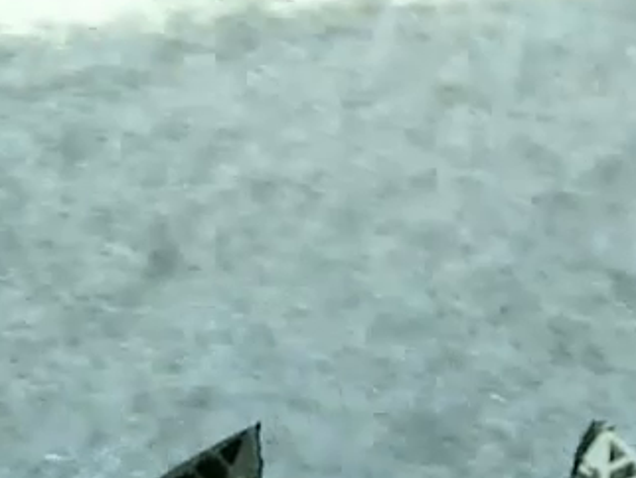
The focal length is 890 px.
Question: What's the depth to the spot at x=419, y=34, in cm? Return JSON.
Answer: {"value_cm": 18.0}

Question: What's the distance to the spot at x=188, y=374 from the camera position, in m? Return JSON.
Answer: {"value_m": 0.166}

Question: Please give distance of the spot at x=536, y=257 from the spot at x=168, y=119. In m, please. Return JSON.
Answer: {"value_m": 0.079}

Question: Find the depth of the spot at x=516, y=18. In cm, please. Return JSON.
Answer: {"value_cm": 17.7}

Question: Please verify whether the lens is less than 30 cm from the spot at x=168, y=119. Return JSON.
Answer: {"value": true}

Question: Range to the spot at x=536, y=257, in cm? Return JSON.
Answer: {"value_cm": 16.0}

